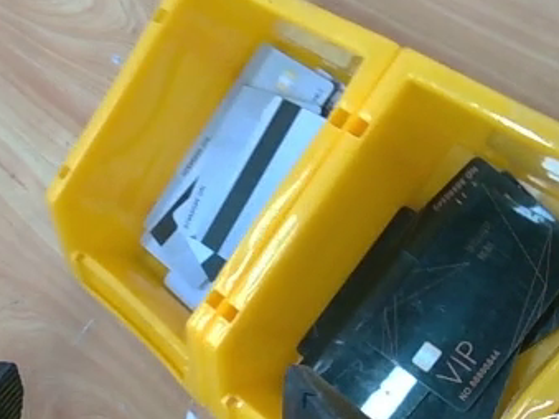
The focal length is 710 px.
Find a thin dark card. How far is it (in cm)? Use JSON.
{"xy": [490, 261], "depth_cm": 30.1}
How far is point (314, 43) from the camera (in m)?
0.313
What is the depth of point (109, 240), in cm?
39.5
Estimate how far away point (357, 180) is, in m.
0.284
